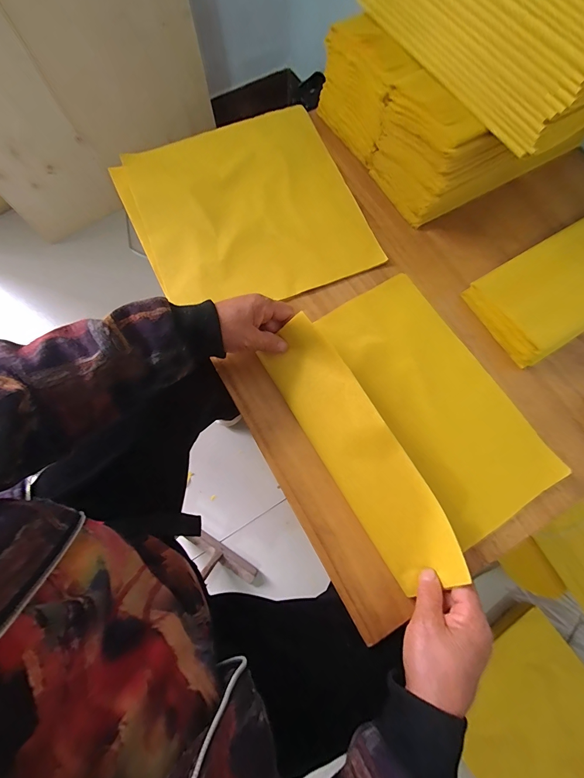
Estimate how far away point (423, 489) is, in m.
0.352
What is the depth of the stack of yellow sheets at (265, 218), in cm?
47.3
